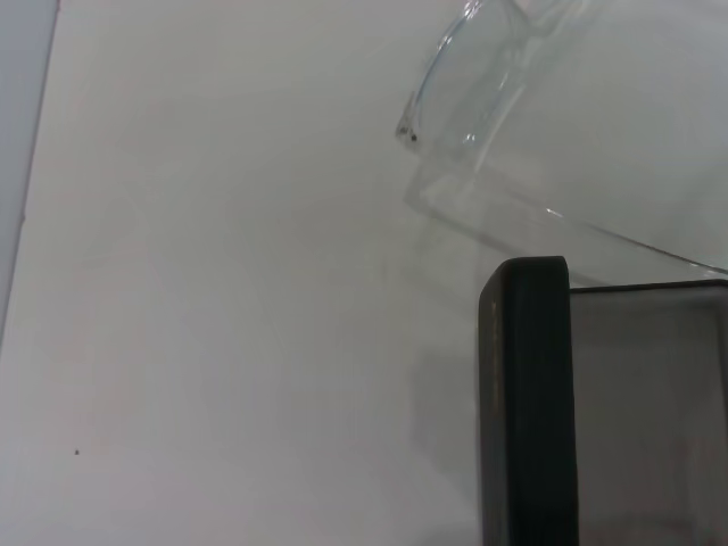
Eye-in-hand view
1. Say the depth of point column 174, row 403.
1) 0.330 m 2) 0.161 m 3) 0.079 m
1
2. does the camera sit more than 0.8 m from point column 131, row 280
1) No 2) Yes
1
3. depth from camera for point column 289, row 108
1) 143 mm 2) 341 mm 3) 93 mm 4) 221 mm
2
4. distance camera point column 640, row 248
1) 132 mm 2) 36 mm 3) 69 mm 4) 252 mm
4
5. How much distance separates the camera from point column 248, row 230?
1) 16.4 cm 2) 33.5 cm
2
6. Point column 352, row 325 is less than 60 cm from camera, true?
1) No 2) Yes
2
